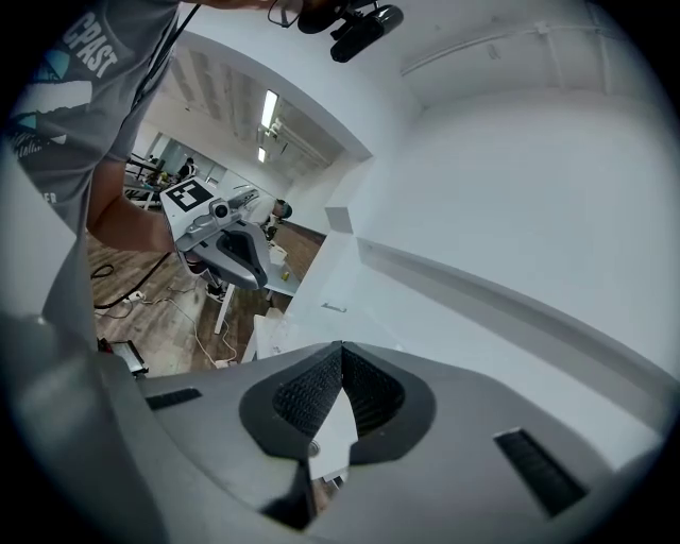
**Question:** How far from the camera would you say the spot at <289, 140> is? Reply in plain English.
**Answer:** The range from the camera to the spot at <289, 140> is 248.1 centimetres.

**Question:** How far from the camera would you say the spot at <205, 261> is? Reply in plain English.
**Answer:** The range from the camera to the spot at <205, 261> is 15.3 centimetres.

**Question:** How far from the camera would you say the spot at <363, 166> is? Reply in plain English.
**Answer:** The range from the camera to the spot at <363, 166> is 116.1 centimetres.

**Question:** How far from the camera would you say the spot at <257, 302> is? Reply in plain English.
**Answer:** The range from the camera to the spot at <257, 302> is 228.2 centimetres.

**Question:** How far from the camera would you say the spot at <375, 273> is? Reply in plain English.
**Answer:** The range from the camera to the spot at <375, 273> is 111.3 centimetres.

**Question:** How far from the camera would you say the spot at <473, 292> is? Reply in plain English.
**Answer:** The range from the camera to the spot at <473, 292> is 60.8 centimetres.

